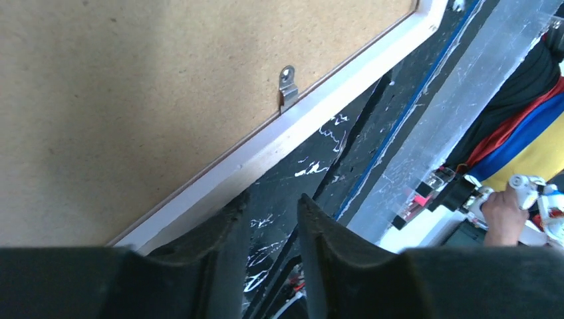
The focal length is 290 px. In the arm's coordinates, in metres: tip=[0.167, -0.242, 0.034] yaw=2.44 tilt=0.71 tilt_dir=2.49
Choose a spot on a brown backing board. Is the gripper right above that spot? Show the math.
Brown backing board: at (140, 79)
Going straight down, the gripper lands at: (254, 179)
Error right in the picture: about -0.037 m
Error up in the picture: about 0.078 m
Picture right, in the arm's axes = (cos(yaw), sin(yaw)) = (cos(2.44), sin(2.44)) = (-0.764, 0.645)
Picture up, in the arm's axes = (-sin(yaw), cos(yaw)) = (-0.645, -0.764)
Move = error right * picture right + error up * picture up = -0.037 * (-0.764, 0.645) + 0.078 * (-0.645, -0.764) = (-0.022, -0.083) m
Goal = tip + move = (0.167, -0.242) + (-0.022, -0.083) = (0.145, -0.325) m
Length of the move = sqrt((-0.022)^2 + (-0.083)^2) = 0.086 m
Lined up (within 0.02 m)? 0.086 >= 0.02, so no
